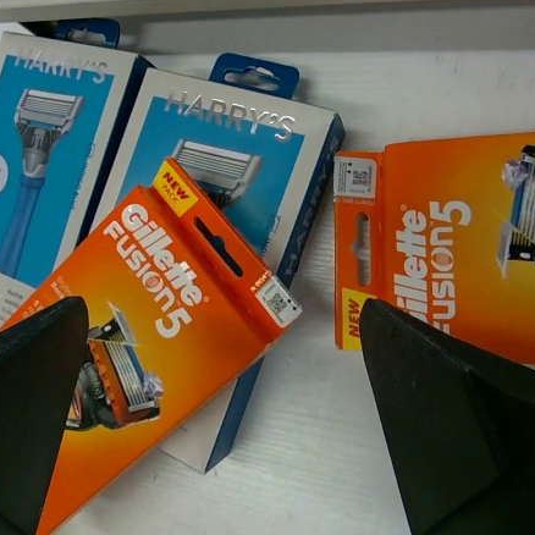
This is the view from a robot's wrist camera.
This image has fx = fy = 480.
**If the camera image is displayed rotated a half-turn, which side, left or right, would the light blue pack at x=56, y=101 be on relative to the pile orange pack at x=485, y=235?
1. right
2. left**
1

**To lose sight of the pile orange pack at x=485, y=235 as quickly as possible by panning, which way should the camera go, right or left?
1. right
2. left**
2

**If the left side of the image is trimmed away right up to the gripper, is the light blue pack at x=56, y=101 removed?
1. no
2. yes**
2

